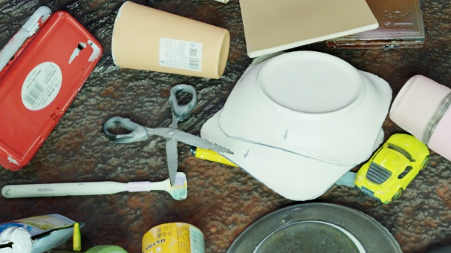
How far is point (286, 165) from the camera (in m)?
0.711
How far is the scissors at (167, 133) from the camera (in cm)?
72.0
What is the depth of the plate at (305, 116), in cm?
70.9
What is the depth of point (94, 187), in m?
0.689
